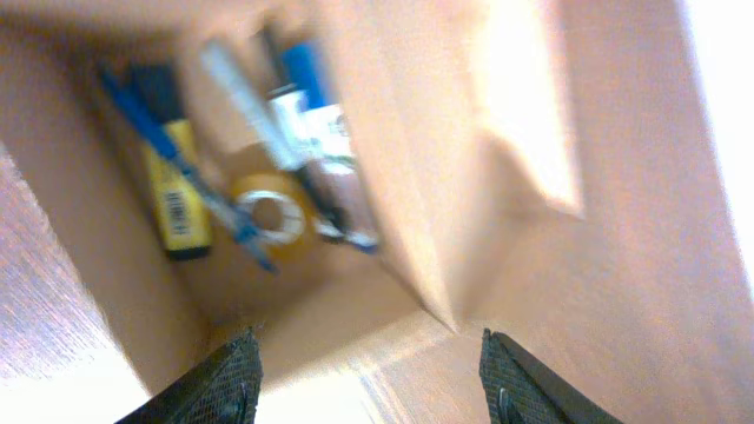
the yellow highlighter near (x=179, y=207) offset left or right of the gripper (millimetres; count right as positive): -118
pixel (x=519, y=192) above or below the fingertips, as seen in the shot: above
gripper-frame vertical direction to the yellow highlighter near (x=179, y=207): down
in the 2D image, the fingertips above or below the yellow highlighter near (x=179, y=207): below
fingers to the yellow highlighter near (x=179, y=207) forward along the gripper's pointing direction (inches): 5.4
